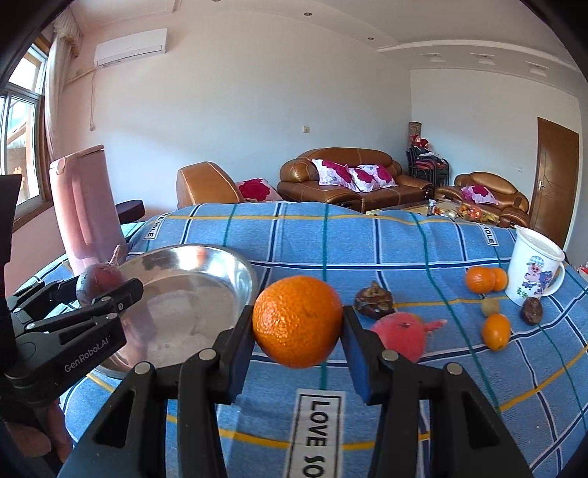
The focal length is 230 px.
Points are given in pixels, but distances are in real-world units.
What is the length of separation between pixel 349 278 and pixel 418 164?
12.792ft

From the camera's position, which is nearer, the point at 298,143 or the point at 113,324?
the point at 113,324

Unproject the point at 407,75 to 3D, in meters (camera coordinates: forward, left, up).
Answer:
(3.040, -2.208, 3.550)

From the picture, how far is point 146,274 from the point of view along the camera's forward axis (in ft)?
0.94

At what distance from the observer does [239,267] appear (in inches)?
10.67

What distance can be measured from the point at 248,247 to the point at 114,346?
265 mm

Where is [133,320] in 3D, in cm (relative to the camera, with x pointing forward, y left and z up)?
(21.8, 20.3, -8.4)

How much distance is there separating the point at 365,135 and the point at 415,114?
1.61 metres

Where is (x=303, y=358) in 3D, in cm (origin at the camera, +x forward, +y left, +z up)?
(9.2, -0.3, -4.6)

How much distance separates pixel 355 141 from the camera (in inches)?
119.88

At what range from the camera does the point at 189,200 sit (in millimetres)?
1191

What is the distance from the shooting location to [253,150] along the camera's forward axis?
7.813 ft

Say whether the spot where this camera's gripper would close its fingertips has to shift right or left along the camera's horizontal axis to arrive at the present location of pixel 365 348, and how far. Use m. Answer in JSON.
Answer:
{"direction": "right", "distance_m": 0.024}

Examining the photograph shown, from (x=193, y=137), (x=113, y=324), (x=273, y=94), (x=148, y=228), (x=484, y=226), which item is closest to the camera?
(x=113, y=324)

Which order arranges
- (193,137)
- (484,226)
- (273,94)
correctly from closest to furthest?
(484,226), (193,137), (273,94)

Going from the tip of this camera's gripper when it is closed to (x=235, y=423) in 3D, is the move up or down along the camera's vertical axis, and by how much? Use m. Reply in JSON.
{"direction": "down", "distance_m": 0.087}

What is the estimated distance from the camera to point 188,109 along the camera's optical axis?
71.16 inches

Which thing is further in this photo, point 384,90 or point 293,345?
point 384,90

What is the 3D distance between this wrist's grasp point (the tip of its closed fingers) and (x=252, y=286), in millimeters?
107

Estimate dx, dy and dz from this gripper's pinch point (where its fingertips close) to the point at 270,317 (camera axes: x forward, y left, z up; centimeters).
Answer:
(-3.4, 1.2, 0.8)

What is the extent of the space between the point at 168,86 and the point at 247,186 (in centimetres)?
147.9

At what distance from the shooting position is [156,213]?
207.4cm

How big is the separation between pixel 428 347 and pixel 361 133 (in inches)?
141.26

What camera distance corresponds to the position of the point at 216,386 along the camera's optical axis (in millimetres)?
61

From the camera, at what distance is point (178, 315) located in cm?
23.4

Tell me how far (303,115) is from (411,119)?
263.0 centimetres

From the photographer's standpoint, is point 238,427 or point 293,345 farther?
point 238,427
